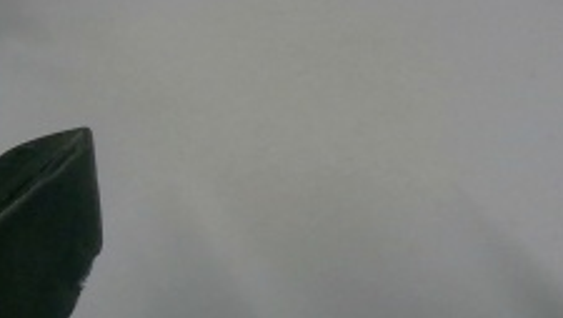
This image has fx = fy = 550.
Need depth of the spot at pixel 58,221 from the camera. The camera's distance to the spot at pixel 58,221 comes out to 0.075 m.
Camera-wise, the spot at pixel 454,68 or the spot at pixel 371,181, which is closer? From the camera's viewpoint, the closer of the spot at pixel 454,68 and the spot at pixel 371,181 is the spot at pixel 371,181.
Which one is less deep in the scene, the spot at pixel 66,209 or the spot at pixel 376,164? Depth-wise, of the spot at pixel 66,209 and the spot at pixel 376,164, the nearer is the spot at pixel 66,209.
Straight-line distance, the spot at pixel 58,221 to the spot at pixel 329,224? Measured point to point, the spot at pixel 58,221 and the spot at pixel 329,224 are 0.114 m apart.
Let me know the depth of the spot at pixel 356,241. The camera sees the spot at pixel 356,241 at a depth of 0.175 m.
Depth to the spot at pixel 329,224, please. The camera sees the spot at pixel 329,224 at a depth of 0.179 m.
